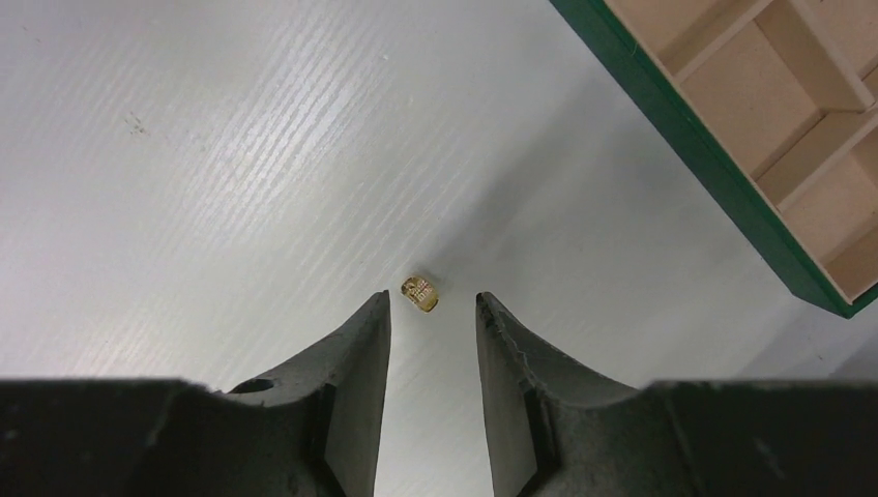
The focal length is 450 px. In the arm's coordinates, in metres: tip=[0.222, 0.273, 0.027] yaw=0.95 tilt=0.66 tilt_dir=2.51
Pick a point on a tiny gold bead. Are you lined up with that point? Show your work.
Tiny gold bead: pixel (420, 293)
Spot straight below the gripper: (432, 285)
Error right in the picture ≈ -0.005 m
Error up in the picture ≈ -0.003 m
Picture right, in the arm's axes = (cos(yaw), sin(yaw)) = (cos(0.95), sin(0.95)) = (0.582, 0.813)
Picture up, in the arm's axes = (-sin(yaw), cos(yaw)) = (-0.813, 0.582)
Move = error right × picture right + error up × picture up = -0.005 × (0.582, 0.813) + (-0.003) × (-0.813, 0.582) = (0.000, -0.006) m
Target = tip + move = (0.222, 0.273) + (0.000, -0.006) = (0.222, 0.267) m
Length of the move = √(0.000² + (-0.006)²) = 0.006 m
Lined up (within 0.02 m)? 0.006 < 0.02, so yes
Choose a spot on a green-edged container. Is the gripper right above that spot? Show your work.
Green-edged container: pixel (704, 133)
Spot straight below the gripper: (432, 285)
Error right in the picture ≈ 0.082 m
Error up in the picture ≈ 0.054 m
Picture right, in the arm's axes = (cos(yaw), sin(yaw)) = (cos(0.95), sin(0.95)) = (0.582, 0.813)
Picture up, in the arm's axes = (-sin(yaw), cos(yaw)) = (-0.813, 0.582)
Move = error right × picture right + error up × picture up = 0.082 × (0.582, 0.813) + 0.054 × (-0.813, 0.582) = (0.004, 0.098) m
Target = tip + move = (0.222, 0.273) + (0.004, 0.098) = (0.226, 0.371) m
Length of the move = √(0.004² + 0.098²) = 0.098 m
Lined up (within 0.02 m)? 0.098 ≥ 0.02, so no
